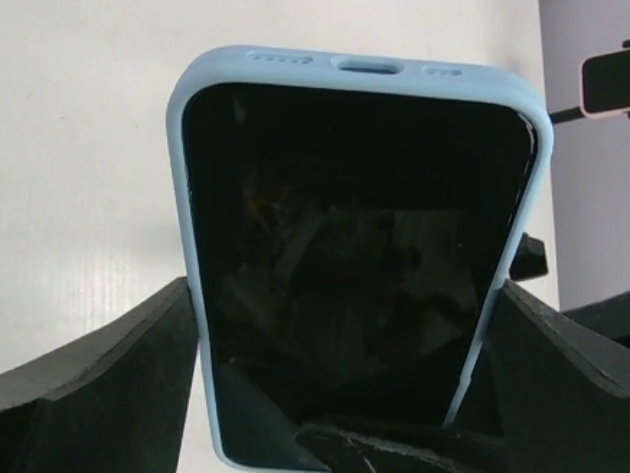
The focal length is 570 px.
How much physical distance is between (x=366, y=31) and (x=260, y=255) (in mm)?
491

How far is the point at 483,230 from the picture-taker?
4.68 inches

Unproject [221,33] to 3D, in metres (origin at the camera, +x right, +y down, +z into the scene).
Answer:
(-0.074, -0.162, 0.452)

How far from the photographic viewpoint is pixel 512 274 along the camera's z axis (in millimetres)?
336

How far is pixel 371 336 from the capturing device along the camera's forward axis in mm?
141

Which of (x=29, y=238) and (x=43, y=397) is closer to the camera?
(x=43, y=397)

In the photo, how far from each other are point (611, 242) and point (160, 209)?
2.171ft

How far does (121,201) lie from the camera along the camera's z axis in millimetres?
392

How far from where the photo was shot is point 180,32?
429 millimetres

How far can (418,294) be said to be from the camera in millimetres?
132

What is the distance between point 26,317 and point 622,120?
0.785 metres

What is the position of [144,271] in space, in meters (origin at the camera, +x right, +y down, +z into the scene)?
(-0.117, 0.024, 0.399)

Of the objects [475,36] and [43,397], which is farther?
[475,36]

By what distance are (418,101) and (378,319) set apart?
0.187 feet

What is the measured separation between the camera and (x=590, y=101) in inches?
24.83

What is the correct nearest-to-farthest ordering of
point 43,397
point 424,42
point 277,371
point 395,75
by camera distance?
point 43,397 < point 395,75 < point 277,371 < point 424,42

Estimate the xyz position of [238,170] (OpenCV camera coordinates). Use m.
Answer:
(-0.015, -0.013, 0.114)

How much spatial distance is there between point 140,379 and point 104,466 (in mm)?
17

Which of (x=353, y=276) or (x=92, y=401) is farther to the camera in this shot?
(x=353, y=276)

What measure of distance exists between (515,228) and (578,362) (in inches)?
1.51

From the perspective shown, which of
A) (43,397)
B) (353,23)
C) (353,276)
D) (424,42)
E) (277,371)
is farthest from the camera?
(424,42)

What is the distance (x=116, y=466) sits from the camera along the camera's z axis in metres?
0.093

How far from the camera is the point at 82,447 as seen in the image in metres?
0.082
